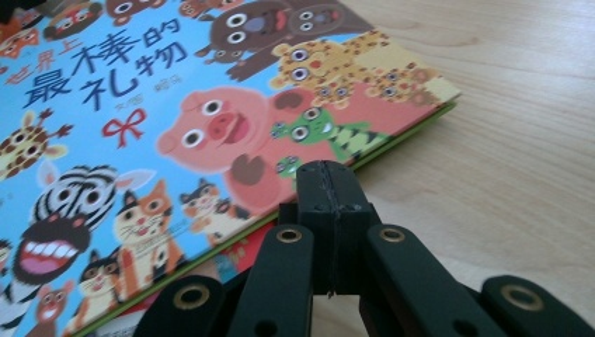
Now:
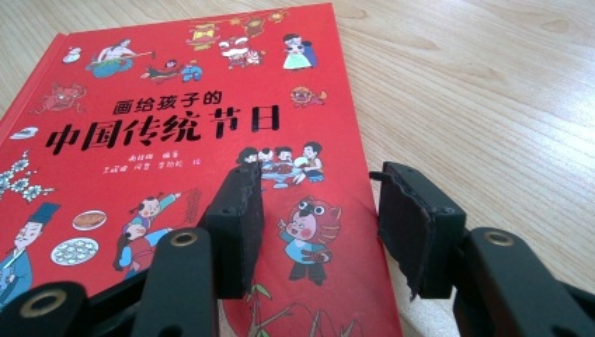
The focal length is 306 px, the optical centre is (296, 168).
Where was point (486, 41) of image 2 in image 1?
out of view
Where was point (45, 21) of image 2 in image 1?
out of view
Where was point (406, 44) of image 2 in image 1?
out of view
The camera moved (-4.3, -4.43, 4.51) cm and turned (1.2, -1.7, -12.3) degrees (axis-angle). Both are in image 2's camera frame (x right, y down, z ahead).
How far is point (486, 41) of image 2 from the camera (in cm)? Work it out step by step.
In image 1: out of view, so can't triangulate
Depth ~ 17.0 cm
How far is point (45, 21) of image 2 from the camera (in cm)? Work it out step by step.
In image 1: out of view, so can't triangulate
Depth ~ 22.6 cm
